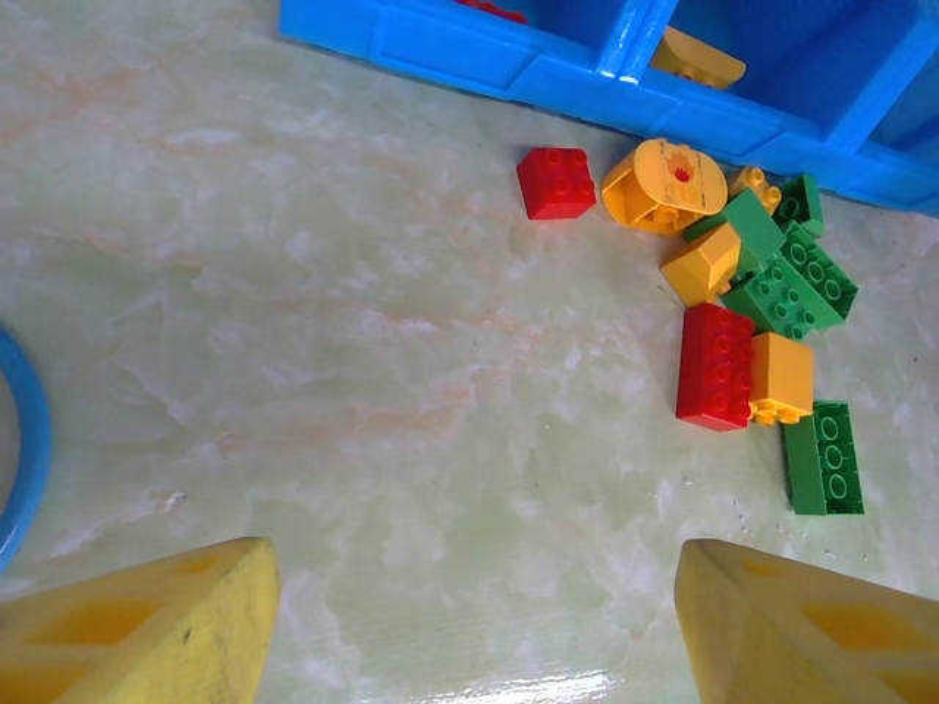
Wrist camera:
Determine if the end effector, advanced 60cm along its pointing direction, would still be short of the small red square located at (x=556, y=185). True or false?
false
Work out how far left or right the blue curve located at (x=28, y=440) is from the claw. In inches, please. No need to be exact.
left 6
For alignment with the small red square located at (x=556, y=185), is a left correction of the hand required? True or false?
false
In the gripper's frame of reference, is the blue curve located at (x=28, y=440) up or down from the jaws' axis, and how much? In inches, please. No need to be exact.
down 2
